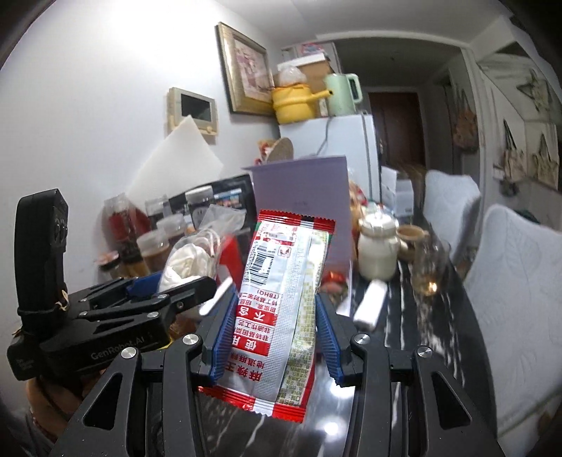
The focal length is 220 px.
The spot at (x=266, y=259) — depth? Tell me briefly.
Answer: Relative to the camera, the spot at (x=266, y=259) sits at a depth of 13.8 centimeters.
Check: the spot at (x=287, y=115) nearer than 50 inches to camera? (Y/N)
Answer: Y
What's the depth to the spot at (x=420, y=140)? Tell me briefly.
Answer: Relative to the camera, the spot at (x=420, y=140) sits at a depth of 284.2 centimeters.
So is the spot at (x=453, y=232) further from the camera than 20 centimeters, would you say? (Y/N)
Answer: Y
